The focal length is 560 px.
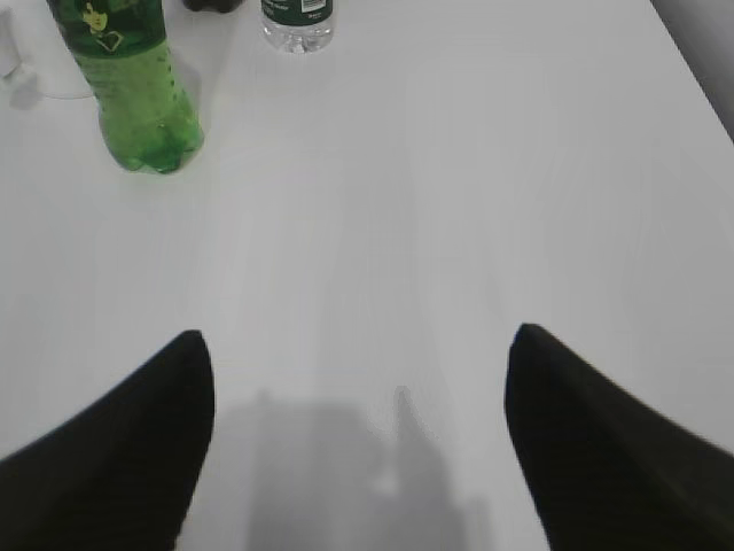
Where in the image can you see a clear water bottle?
[295, 20]

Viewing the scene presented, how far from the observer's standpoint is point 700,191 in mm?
369

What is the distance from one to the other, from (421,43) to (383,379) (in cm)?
27.7

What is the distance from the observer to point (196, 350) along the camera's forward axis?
0.356 feet

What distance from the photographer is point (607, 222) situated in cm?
35.2

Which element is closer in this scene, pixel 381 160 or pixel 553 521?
pixel 553 521

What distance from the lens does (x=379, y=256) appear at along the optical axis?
0.332 m

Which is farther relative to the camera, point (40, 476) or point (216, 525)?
point (216, 525)

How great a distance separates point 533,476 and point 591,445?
2.8cm

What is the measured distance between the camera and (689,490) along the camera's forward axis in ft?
0.211

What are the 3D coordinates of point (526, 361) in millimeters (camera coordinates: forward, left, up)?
(108, -30, -20)

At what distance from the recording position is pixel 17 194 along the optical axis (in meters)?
0.346

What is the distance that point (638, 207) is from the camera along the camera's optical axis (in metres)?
0.359

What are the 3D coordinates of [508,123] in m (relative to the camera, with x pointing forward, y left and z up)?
(0.397, -0.098, 0.092)

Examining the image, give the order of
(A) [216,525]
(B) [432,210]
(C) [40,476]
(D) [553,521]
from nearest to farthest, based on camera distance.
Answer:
(C) [40,476] < (D) [553,521] < (A) [216,525] < (B) [432,210]

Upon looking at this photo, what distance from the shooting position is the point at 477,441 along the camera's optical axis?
27.6 cm

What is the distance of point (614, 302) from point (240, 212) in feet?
0.740

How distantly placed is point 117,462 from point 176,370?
0.91 inches
